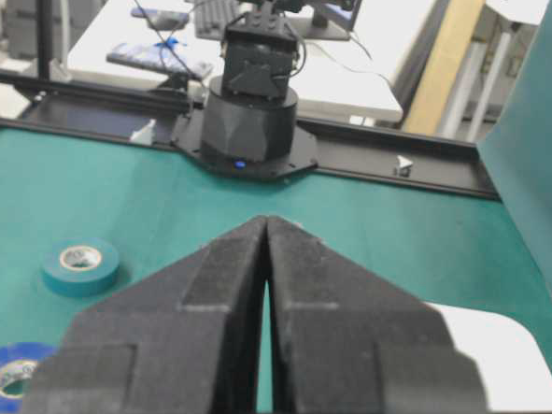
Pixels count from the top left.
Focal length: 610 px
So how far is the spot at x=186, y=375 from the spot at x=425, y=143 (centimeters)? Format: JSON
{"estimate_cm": 93.4}
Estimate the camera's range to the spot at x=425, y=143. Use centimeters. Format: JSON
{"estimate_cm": 96.9}
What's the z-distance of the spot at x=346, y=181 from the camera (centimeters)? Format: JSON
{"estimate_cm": 83.5}
